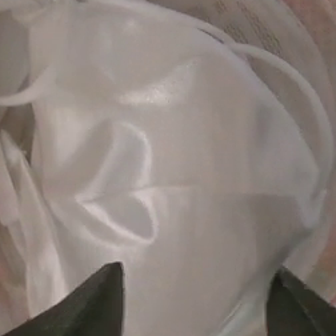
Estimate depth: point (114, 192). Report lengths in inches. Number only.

6.5

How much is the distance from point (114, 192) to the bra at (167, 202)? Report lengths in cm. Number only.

1.9

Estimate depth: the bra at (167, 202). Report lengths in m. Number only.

0.156

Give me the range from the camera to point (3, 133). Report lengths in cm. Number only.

19.9

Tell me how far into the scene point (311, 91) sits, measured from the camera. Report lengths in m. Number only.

0.184

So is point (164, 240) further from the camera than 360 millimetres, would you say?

no

